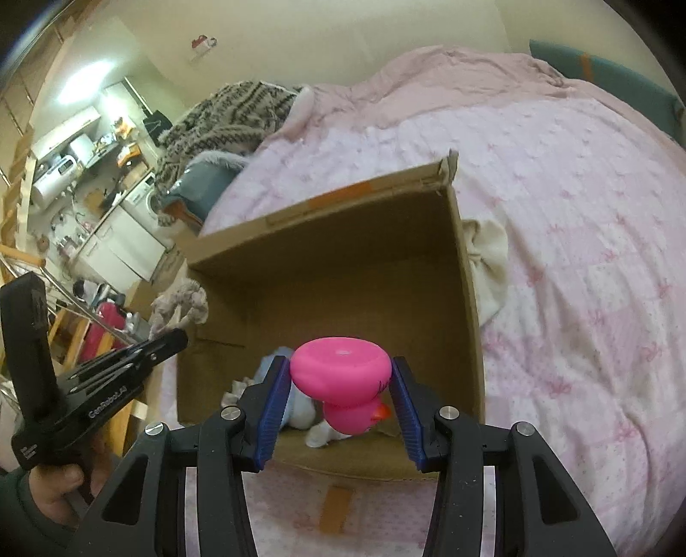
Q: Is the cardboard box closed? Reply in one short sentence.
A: No, the cardboard box is open.
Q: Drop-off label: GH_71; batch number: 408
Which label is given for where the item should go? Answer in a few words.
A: GH_71
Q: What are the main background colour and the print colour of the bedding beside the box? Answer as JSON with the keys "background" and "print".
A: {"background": "pale pink", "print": "darker pink"}
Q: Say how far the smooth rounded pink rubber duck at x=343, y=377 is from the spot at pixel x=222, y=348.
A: Straight line: 25.6 cm.
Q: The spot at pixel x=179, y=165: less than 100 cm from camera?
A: Yes
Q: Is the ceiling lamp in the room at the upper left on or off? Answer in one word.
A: On
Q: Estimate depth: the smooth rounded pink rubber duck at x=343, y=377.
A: 10.0 cm or so.
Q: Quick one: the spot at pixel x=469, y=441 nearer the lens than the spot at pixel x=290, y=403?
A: Yes
